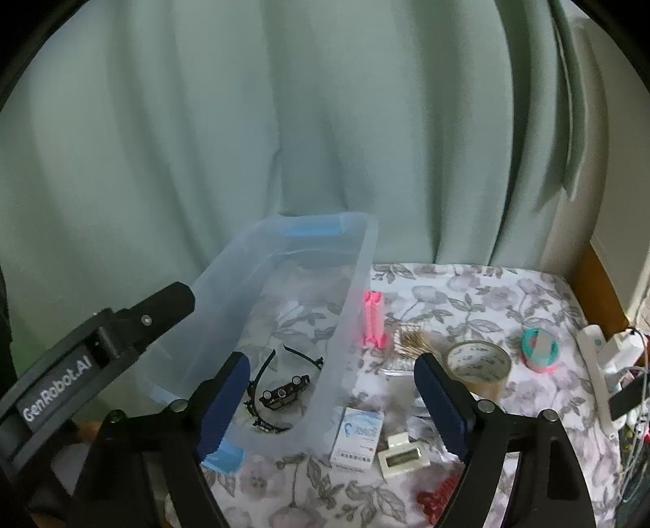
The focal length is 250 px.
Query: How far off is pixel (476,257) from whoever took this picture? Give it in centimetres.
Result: Pixel (476,257) sits about 40.9 cm away.
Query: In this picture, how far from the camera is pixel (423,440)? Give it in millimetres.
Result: I'd say 226 mm.
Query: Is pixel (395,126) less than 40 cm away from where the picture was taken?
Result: yes
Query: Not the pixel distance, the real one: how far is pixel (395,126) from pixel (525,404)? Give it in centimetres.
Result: Somewhere around 42.5 cm.
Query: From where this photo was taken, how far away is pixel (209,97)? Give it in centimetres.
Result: About 26.0 cm from the camera.
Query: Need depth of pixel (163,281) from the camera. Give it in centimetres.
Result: Its depth is about 35.2 cm.
